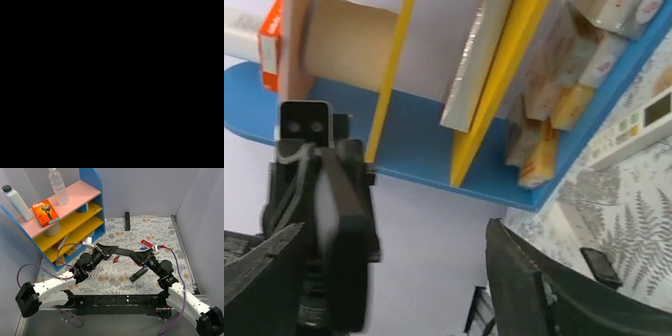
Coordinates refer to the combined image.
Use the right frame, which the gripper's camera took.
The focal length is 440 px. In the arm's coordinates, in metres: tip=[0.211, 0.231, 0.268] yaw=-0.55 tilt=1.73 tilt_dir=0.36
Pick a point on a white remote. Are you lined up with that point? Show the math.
White remote: pixel (648, 123)
Spot straight below the gripper: (396, 234)
Offset right in the image ≈ 0.080 m
Offset up in the image ≈ 0.281 m
Image right, in the arm's axes = (cos(yaw), sin(yaw)) = (cos(-0.55), sin(-0.55)) = (0.853, -0.523)
Image up, in the arm's axes = (-sin(yaw), cos(yaw)) = (0.523, 0.853)
Move = offset right × image right + offset up × image up = 0.080 × (0.853, -0.523) + 0.281 × (0.523, 0.853) = (0.215, 0.198) m
Goal = tip + move = (0.211, 0.231) + (0.215, 0.198) = (0.426, 0.429) m
Distance to move = √(0.215² + 0.198²) = 0.292 m
Lined up (within 0.02 m)? 0.292 ≥ 0.02, so no
